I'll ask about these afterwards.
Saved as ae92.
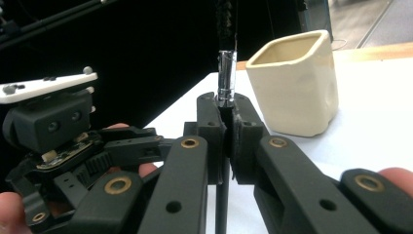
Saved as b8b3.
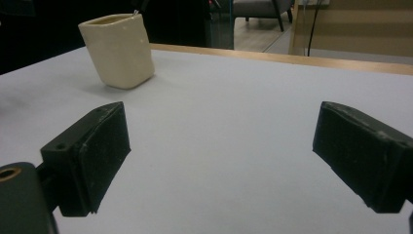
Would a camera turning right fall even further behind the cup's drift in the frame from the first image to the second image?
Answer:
yes
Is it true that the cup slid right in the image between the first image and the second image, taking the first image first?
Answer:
no
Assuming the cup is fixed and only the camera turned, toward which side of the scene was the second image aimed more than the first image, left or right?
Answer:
right
